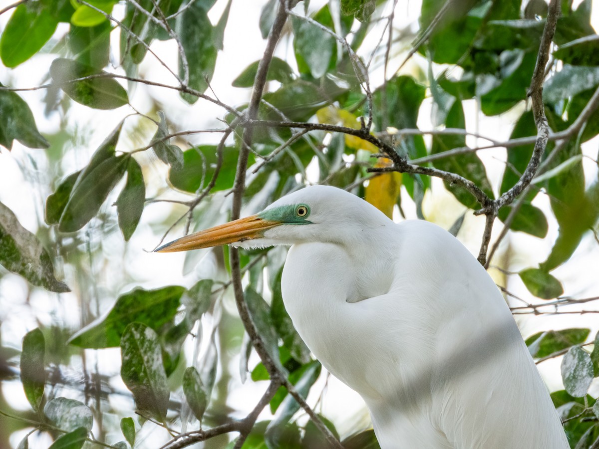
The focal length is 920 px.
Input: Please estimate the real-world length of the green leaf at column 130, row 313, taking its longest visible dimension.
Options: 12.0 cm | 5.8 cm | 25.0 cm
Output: 12.0 cm
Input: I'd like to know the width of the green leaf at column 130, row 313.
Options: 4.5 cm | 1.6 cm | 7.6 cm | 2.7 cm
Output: 4.5 cm
